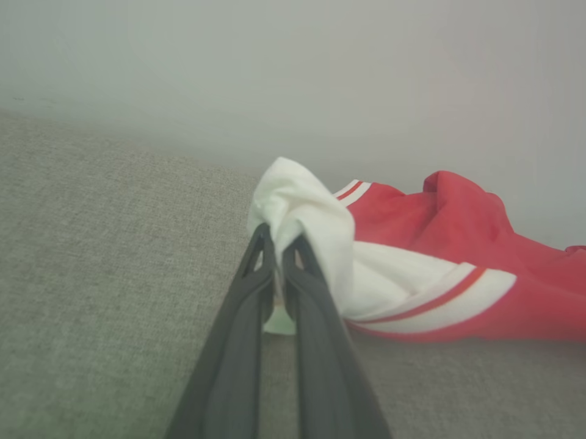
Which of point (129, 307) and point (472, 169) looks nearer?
point (129, 307)

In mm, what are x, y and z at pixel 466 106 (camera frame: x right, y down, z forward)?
(197, -130, 334)

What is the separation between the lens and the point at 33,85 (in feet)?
1.047

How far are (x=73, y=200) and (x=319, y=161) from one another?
0.963 feet

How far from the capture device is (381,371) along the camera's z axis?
153mm

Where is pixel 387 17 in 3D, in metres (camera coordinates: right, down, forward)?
(0.093, -0.200, 0.285)

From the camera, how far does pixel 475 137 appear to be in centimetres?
35.8

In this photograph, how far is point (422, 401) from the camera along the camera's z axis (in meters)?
0.148

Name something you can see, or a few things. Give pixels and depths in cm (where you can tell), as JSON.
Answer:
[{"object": "garment", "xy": [449, 255]}, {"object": "pale wall", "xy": [326, 73], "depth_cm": 32.7}]

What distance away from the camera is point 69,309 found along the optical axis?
0.412 ft

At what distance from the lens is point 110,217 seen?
0.165 metres

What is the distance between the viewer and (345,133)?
373mm

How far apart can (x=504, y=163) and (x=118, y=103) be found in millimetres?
484

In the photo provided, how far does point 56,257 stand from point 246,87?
0.278m

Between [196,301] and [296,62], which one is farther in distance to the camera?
[296,62]

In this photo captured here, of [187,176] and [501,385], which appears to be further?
[187,176]

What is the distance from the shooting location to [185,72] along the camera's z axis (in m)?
0.340

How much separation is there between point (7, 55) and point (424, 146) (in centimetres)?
49.2
